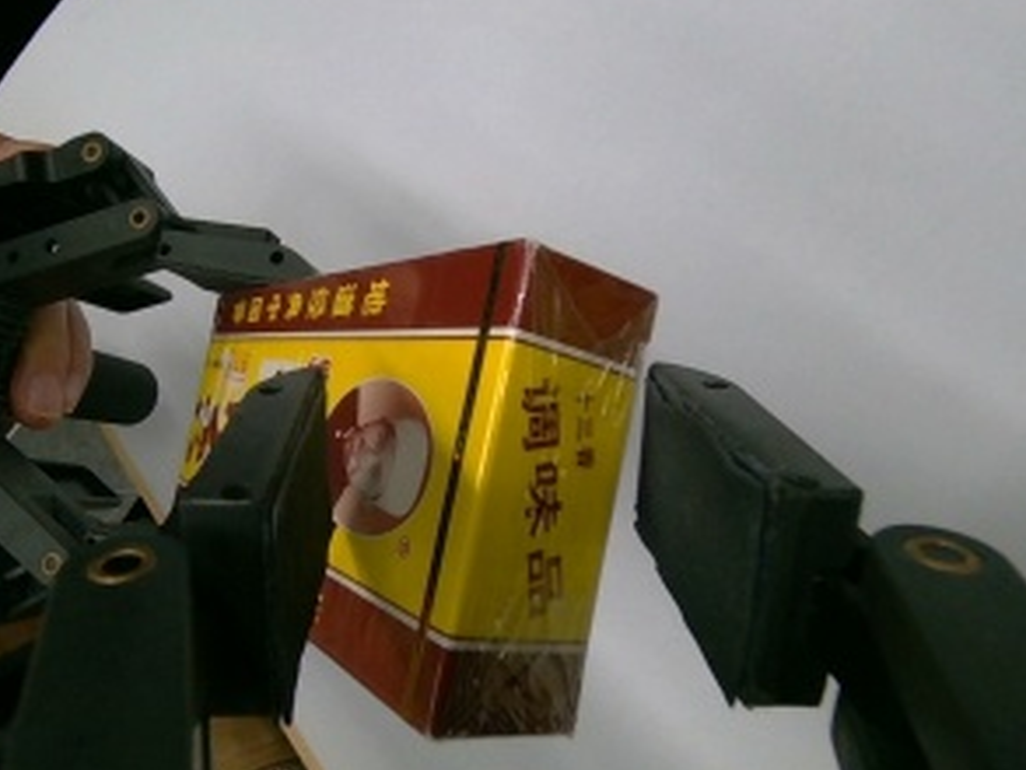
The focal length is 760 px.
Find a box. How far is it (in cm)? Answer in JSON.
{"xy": [477, 344], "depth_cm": 10.8}
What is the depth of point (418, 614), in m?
0.106
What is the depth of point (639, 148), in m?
0.262
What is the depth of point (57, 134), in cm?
42.3
